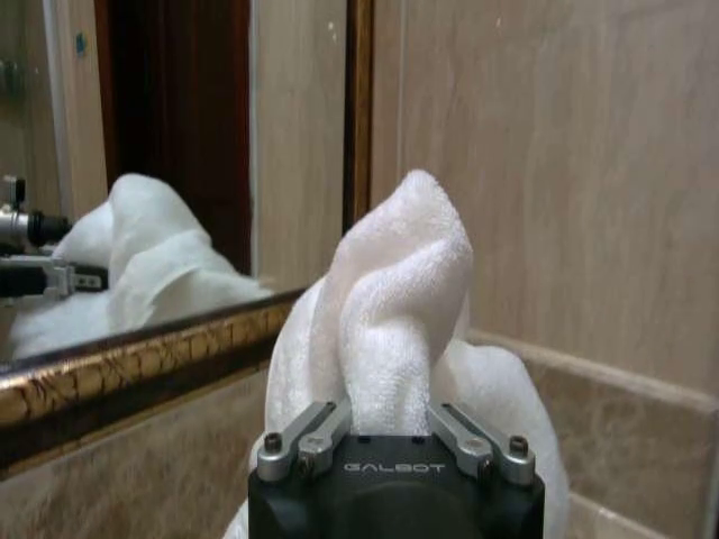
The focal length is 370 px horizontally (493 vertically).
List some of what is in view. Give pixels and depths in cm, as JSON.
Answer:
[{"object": "towel", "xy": [388, 303], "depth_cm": 17.2}]

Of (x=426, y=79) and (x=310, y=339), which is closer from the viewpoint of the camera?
(x=310, y=339)

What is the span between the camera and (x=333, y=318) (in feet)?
0.61

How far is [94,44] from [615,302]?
1.43 metres

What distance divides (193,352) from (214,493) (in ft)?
0.35

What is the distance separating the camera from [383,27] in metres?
0.51

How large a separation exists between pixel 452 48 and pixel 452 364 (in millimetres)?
386

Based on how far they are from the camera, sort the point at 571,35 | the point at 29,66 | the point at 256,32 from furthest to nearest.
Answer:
the point at 29,66, the point at 256,32, the point at 571,35

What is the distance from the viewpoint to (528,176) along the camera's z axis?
43.2 cm

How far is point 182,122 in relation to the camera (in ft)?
3.38

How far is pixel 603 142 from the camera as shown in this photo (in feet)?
1.27

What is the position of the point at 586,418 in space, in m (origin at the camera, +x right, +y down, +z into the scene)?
(0.239, 0.120, 0.397)

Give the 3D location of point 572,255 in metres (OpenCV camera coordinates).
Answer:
(0.229, -0.014, 0.408)

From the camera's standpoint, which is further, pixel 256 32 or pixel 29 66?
pixel 29 66

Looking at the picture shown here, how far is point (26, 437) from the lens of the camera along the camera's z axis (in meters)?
0.20

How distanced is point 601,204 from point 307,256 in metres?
0.44

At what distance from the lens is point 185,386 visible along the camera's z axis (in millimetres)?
279

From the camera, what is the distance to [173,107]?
105.5 centimetres
